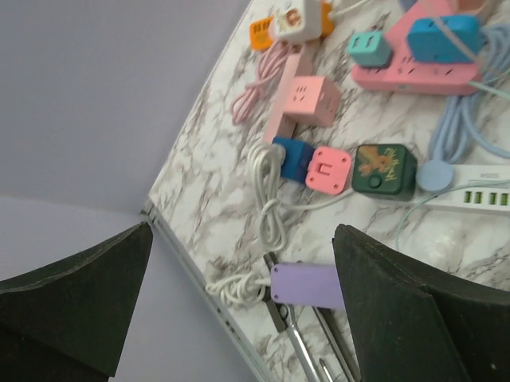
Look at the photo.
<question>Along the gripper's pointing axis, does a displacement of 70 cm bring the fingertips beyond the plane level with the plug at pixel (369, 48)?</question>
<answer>yes</answer>
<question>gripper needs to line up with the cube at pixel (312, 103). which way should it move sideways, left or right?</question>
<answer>right</answer>
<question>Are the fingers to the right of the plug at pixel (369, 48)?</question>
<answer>no</answer>
